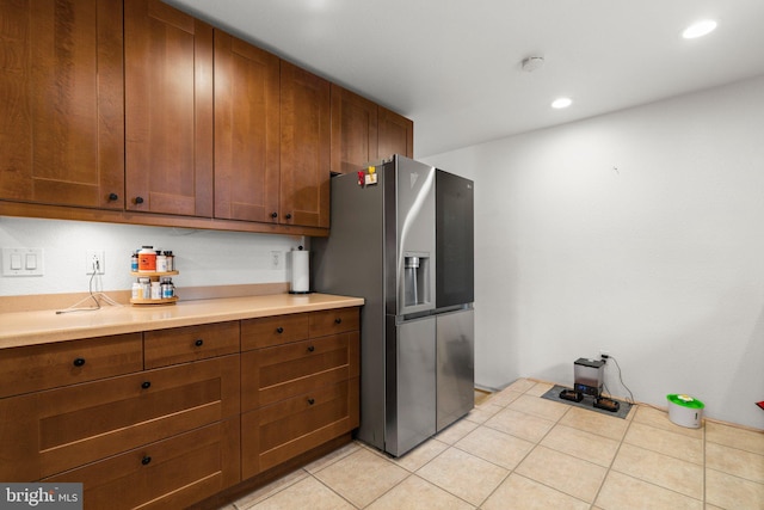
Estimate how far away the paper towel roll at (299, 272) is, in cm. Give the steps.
Edges: (299, 245), (301, 293)
True size ≈ 34.1 cm
Size in pixels = sqrt((301 - 299)^2 + (293 - 245)^2) = 48 px
Focal length ≈ 350 px
Depth = focal length * true size / size in pixels = 350 * 34.1 / 48 = 248.6 cm
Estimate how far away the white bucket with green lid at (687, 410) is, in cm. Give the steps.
Edges: (668, 410), (703, 410)
True size ≈ 25.8 cm
Size in pixels = 703 - 668 = 35 px
Depth = focal length * true size / size in pixels = 350 * 25.8 / 35 = 258.0 cm
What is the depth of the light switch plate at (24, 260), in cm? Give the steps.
Edges: (1, 262), (44, 262)
True size ≈ 19.5 cm
Size in pixels = 44 - 1 = 43 px
Depth = focal length * true size / size in pixels = 350 * 19.5 / 43 = 158.7 cm
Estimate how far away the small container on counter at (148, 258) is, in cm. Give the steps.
Edges: (147, 245), (147, 271)
True size ≈ 13.8 cm
Size in pixels = 271 - 245 = 26 px
Depth = focal length * true size / size in pixels = 350 * 13.8 / 26 = 185.8 cm
